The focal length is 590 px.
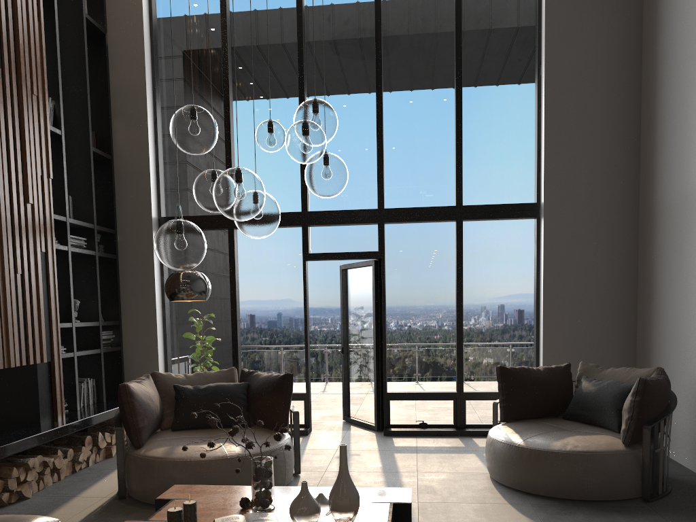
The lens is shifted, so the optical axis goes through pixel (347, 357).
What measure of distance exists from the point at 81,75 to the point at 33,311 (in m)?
2.80

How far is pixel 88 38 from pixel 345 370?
4.74 metres

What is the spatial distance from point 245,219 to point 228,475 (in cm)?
219

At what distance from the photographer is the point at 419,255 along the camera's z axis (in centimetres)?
667

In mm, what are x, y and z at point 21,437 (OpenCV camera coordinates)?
(-2565, 625, 4673)

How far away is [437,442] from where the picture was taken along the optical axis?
628cm

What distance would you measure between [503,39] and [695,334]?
12.3 ft

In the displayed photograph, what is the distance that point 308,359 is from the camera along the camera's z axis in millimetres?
6805

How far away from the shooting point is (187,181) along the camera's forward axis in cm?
690

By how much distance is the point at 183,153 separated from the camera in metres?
6.88

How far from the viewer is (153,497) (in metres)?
4.31

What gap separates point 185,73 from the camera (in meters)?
6.80

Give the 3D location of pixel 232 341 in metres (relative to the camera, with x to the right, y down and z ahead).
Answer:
(-1.34, -0.19, 6.88)

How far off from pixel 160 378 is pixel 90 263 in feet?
6.30

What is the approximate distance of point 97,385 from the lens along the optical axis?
6.42 meters

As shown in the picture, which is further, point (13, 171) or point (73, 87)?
point (73, 87)

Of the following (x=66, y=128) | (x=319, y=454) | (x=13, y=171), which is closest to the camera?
(x=13, y=171)

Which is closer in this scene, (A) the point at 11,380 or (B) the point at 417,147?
(A) the point at 11,380

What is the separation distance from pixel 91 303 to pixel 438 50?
183 inches

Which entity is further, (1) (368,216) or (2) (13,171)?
(1) (368,216)

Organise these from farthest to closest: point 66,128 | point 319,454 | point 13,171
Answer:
point 66,128
point 319,454
point 13,171

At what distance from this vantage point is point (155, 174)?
22.3 ft

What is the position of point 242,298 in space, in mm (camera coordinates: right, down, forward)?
(-1224, -697, 6936)
